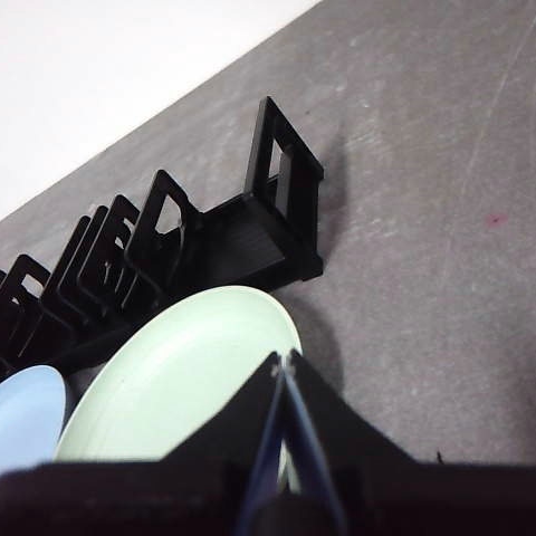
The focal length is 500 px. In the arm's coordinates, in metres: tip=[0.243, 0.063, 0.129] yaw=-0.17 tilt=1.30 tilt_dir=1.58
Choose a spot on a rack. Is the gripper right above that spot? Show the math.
Rack: pixel (199, 239)
Going straight down, the gripper lands at: (444, 527)
Gap right in the image: about -0.149 m
Gap up in the image: about 0.268 m
Image right, in the arm's axes = (cos(yaw), sin(yaw)) = (cos(-0.17), sin(-0.17)) = (0.986, -0.169)
Image up, in the arm's axes = (-sin(yaw), cos(yaw)) = (0.169, 0.986)
Move = gap right * image right + gap up * image up = -0.149 * (0.986, -0.169) + 0.268 * (0.169, 0.986) = (-0.102, 0.289) m
New position = tip + move = (0.243, 0.063) + (-0.102, 0.289) = (0.141, 0.352) m
Length of the move = sqrt((-0.102)^2 + 0.289^2) = 0.306 m
Lined up (within 0.02 m)? 0.306 >= 0.02, so no
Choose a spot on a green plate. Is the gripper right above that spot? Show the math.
Green plate: pixel (187, 375)
Going straight down, the gripper lands at: (444, 527)
Gap right in the image: about -0.144 m
Gap up in the image: about 0.125 m
Image right, in the arm's axes = (cos(yaw), sin(yaw)) = (cos(-0.17), sin(-0.17)) = (0.986, -0.169)
Image up, in the arm's axes = (-sin(yaw), cos(yaw)) = (0.169, 0.986)
Move = gap right * image right + gap up * image up = -0.144 * (0.986, -0.169) + 0.125 * (0.169, 0.986) = (-0.121, 0.148) m
New position = tip + move = (0.243, 0.063) + (-0.121, 0.148) = (0.122, 0.211) m
Length of the move = sqrt((-0.121)^2 + 0.148^2) = 0.191 m
Lined up (within 0.02 m)? 0.191 >= 0.02, so no
